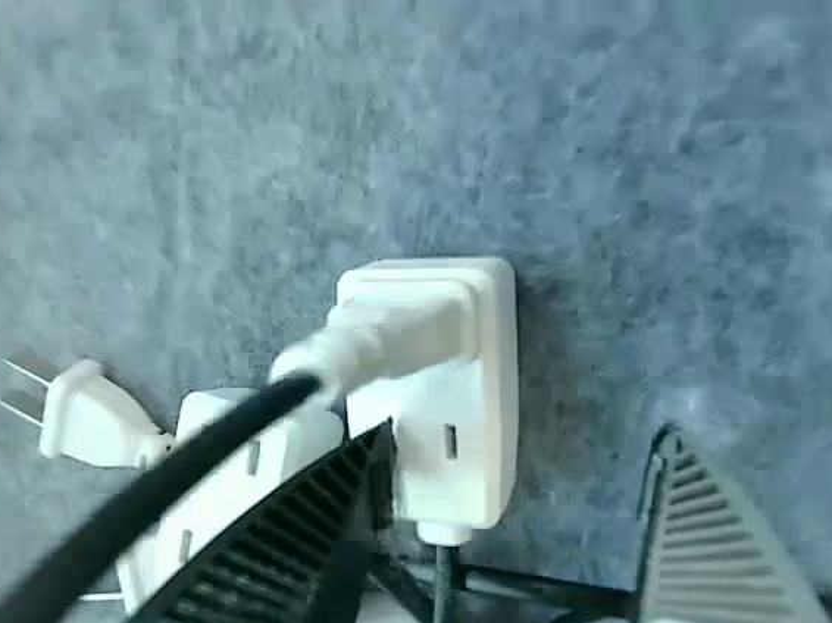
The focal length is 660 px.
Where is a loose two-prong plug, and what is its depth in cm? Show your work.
Pixel: (78, 415)
Edge pixels: (41, 452), (112, 382)
Size in pixels = sqrt((112 - 41)**2 + (452 - 382)**2) = 100 px
Actual size ~ 2.3 cm
Distance = focal length * actual size / size in pixels = 660 * 2.3 / 100 = 15.2 cm
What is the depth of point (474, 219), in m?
0.13
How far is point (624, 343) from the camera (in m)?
0.13
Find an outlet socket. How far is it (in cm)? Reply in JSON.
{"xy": [449, 398], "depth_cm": 11.7}
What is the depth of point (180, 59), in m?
0.13
